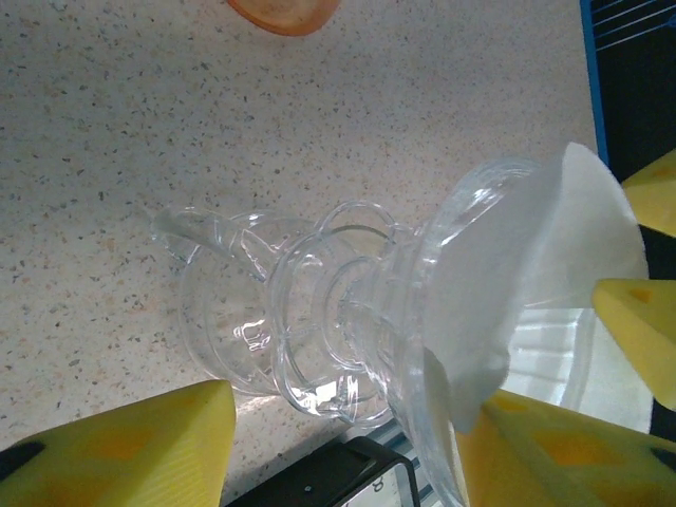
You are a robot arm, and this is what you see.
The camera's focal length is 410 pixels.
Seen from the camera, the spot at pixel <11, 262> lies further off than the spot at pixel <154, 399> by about 4.1 inches.
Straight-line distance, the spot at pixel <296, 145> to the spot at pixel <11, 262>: 6.7 inches.
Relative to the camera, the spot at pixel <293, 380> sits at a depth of 10.5 inches.
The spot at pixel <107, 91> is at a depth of 8.2 inches.
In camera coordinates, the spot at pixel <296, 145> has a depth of 10.9 inches.
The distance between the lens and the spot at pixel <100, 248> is 8.1 inches.
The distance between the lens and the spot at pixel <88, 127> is 8.0 inches.
